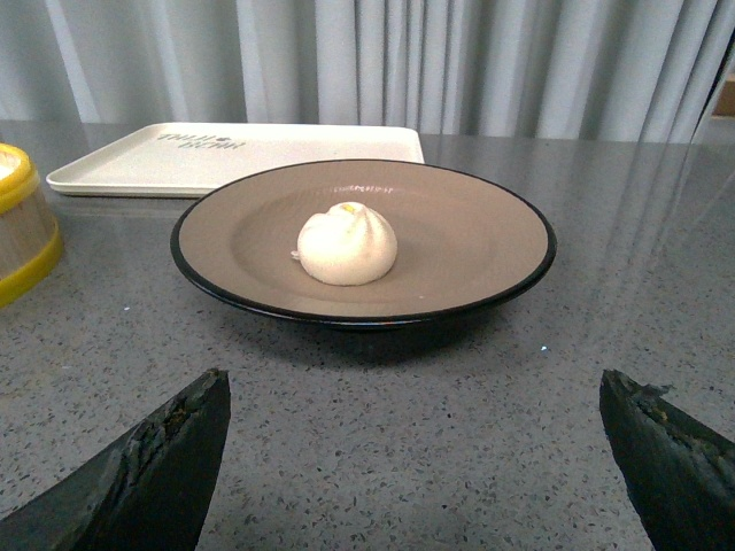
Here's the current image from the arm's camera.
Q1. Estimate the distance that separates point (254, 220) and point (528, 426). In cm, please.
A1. 21 cm

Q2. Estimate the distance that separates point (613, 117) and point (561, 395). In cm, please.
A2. 60 cm

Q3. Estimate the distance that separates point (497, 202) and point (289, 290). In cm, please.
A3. 16 cm

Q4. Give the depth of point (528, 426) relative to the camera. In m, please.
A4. 0.21 m

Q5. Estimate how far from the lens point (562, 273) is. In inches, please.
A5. 13 in

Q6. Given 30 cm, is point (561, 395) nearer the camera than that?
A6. yes

